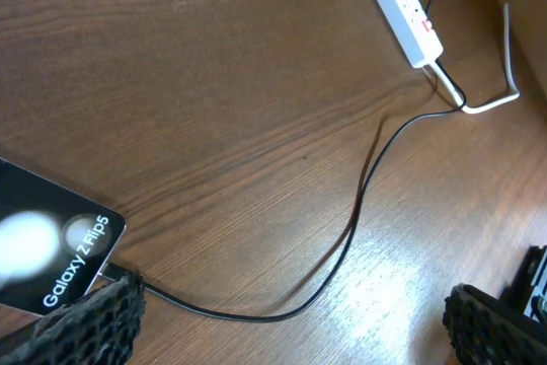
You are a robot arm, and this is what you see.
### Straight-line distance, gripper fingertips to the phone at pixel [50, 233]?
[A] 18.5 centimeters
[B] 37.2 centimeters
[C] 26.2 centimeters
[A]

